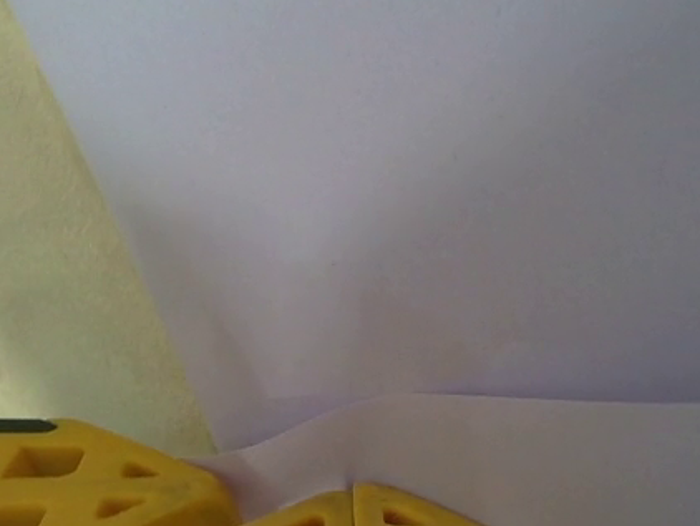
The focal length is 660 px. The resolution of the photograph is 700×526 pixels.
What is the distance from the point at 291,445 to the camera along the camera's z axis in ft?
0.32

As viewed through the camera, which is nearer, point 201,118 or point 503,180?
point 503,180

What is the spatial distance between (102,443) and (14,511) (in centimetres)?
2.0

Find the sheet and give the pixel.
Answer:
(458, 171)

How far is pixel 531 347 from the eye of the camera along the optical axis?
65 mm

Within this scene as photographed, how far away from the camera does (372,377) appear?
3.22 inches

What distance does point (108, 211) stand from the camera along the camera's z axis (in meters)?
0.11

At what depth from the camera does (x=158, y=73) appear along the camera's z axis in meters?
0.09

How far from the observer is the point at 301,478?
9.8cm

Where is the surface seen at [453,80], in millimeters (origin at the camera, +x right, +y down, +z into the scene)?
(10, -17, 62)

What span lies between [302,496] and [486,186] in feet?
0.20

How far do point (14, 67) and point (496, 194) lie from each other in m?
0.10

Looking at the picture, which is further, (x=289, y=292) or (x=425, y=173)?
(x=289, y=292)

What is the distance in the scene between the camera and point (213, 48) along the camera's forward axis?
83mm

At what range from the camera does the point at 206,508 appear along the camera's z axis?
0.288ft

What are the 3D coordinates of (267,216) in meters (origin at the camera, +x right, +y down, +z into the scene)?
(-0.011, -0.006, 0.086)

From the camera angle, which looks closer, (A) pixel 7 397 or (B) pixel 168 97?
(B) pixel 168 97
